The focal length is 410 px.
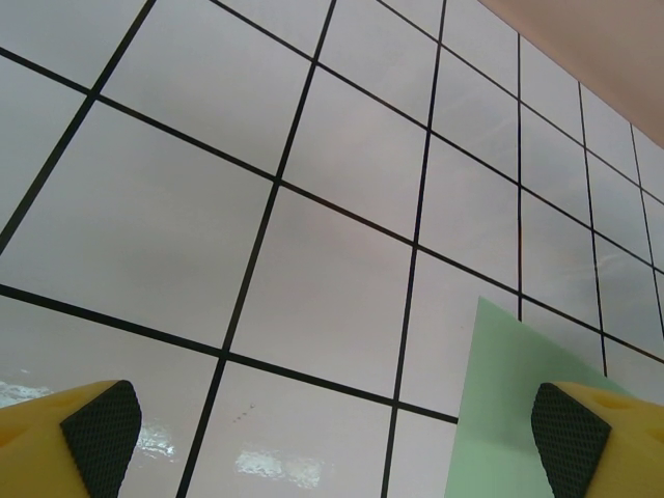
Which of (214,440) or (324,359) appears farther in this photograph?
(324,359)

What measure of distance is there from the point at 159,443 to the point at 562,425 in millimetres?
151

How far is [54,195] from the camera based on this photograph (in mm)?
177

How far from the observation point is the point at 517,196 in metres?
0.34

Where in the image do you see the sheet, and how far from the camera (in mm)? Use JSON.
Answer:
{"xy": [498, 406], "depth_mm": 261}

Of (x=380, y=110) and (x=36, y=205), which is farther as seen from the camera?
(x=380, y=110)

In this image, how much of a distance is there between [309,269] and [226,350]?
0.205 feet

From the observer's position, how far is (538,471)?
0.857 feet

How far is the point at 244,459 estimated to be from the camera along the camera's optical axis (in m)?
0.18

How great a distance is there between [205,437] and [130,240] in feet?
0.31

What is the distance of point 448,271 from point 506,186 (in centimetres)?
11.3

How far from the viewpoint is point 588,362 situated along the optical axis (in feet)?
1.05

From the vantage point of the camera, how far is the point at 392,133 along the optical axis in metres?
0.29

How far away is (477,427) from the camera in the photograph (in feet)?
0.81

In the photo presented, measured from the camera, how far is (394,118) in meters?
0.30

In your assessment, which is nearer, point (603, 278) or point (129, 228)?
point (129, 228)

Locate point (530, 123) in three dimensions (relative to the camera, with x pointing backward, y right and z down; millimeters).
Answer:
(-386, 190, -121)

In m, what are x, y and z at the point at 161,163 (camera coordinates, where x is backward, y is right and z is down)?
(-0.204, -0.084, -0.044)
